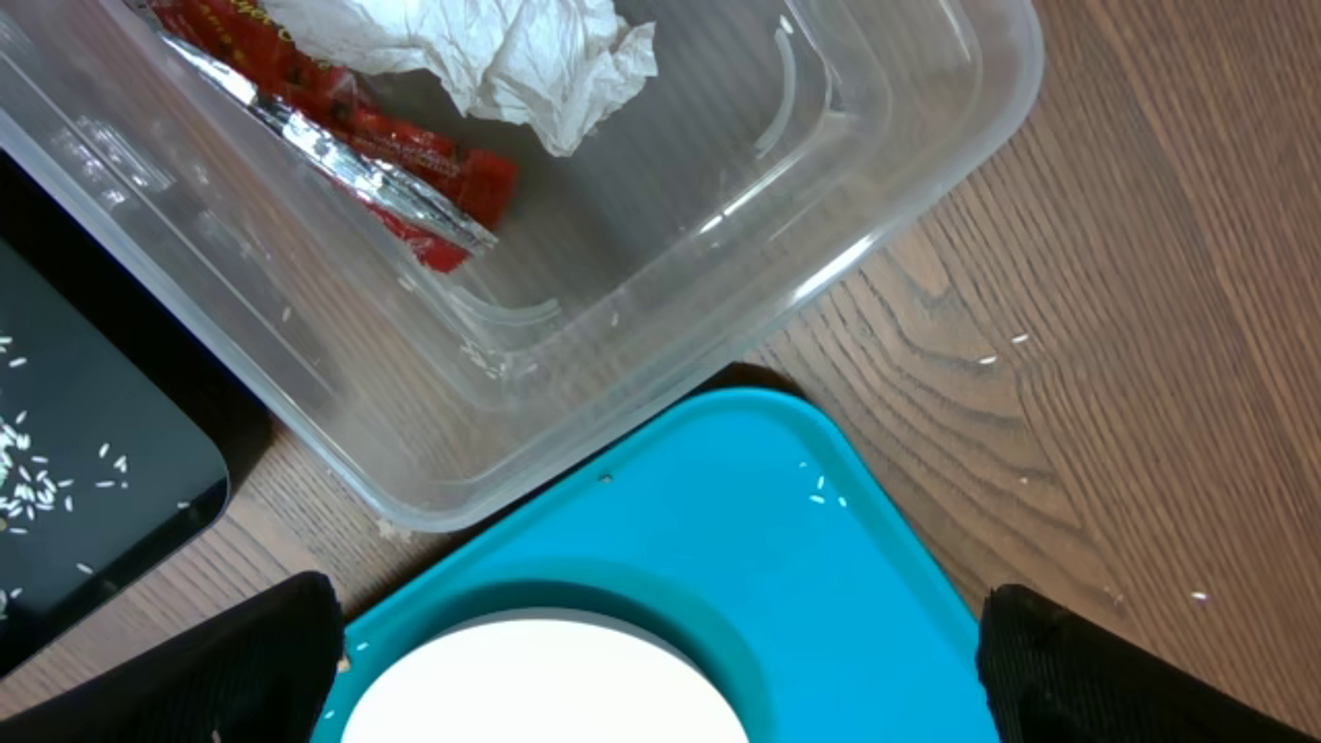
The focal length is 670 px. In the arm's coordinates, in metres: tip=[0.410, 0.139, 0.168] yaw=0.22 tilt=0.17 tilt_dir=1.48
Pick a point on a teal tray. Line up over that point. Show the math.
Teal tray: at (723, 535)
Going straight down, the gripper lands at: (640, 330)
Error right in the picture ≈ 0.036 m
Error up in the picture ≈ -0.091 m
Picture right, in the arm's axes = (cos(yaw), sin(yaw)) = (cos(0.22), sin(0.22)) = (0.976, 0.218)
Picture up, in the arm's axes = (-sin(yaw), cos(yaw)) = (-0.218, 0.976)
Move = error right × picture right + error up × picture up = 0.036 × (0.976, 0.218) + (-0.091) × (-0.218, 0.976) = (0.055, -0.081) m
Target = tip + move = (0.410, 0.139) + (0.055, -0.081) = (0.465, 0.058) m
Length of the move = √(0.055² + (-0.081)²) = 0.098 m
Lined up already (within 0.02 m)? 0.098 ≥ 0.02, so no
